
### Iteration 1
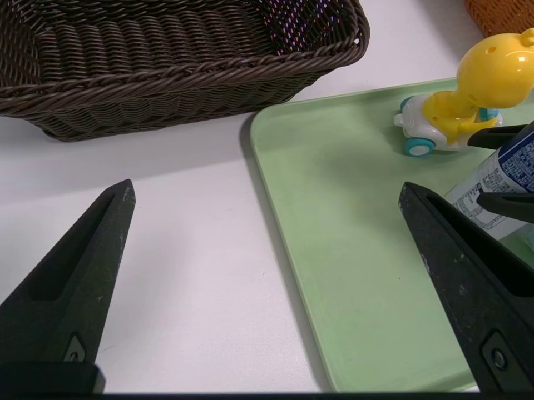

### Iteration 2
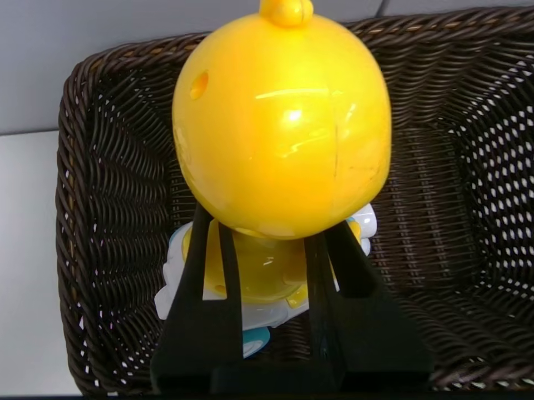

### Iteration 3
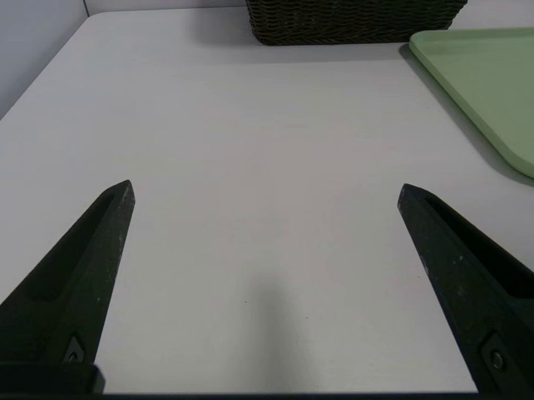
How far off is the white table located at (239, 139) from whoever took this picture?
30.4 centimetres from the camera.

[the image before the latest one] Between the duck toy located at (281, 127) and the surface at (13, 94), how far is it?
The distance is about 24.8 centimetres.

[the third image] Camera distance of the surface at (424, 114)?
Close to 33.5 centimetres.

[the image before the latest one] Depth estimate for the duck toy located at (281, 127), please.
Close to 9.5 centimetres.

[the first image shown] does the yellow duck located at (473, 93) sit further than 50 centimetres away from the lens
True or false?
false

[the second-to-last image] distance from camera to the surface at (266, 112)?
9.5 centimetres, roughly.

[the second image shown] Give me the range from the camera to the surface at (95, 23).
Maybe 18.8 centimetres.

